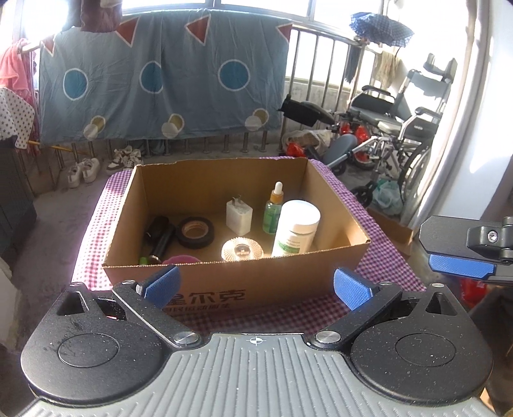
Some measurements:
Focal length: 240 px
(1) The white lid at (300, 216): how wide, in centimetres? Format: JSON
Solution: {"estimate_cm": 5.0}
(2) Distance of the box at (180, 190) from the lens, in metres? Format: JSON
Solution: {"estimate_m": 0.400}
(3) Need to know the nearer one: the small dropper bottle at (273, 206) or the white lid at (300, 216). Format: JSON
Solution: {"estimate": "white lid"}
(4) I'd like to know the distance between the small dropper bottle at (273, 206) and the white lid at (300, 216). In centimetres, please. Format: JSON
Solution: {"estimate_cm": 9.2}
